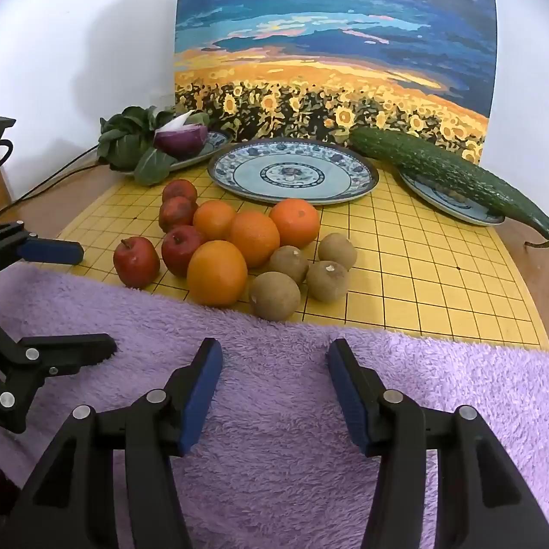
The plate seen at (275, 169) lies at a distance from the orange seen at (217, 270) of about 0.19 m.
